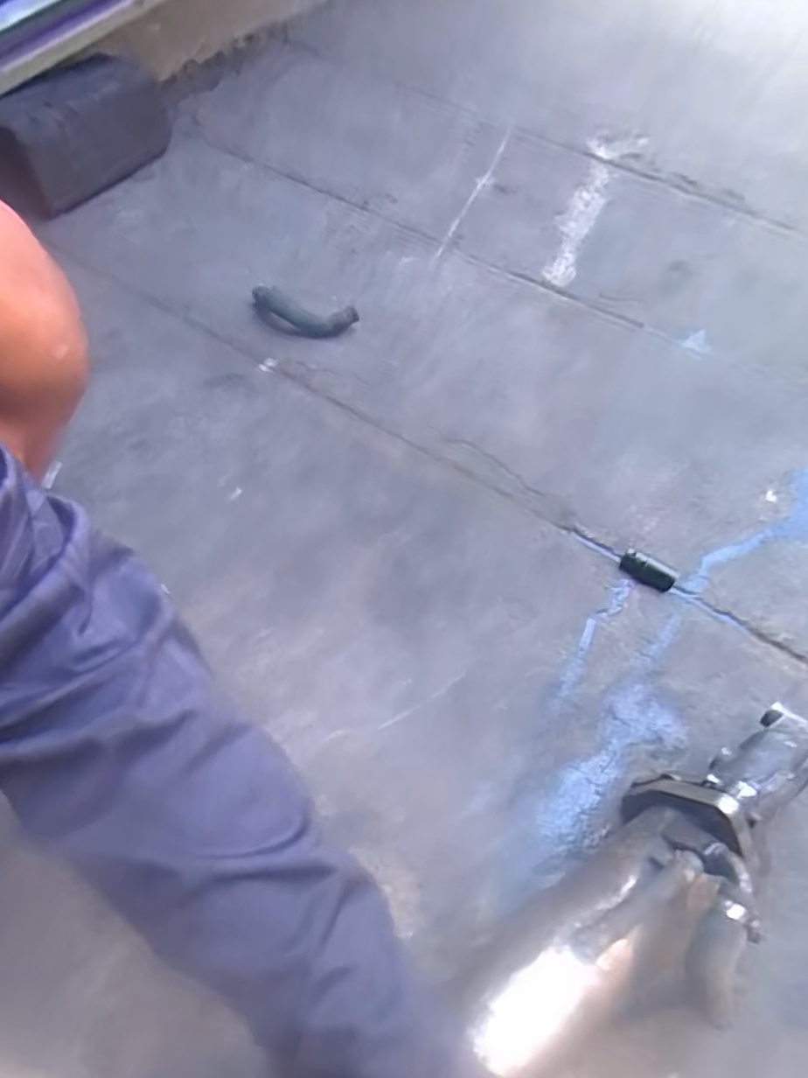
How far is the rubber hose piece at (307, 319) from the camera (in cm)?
88.6
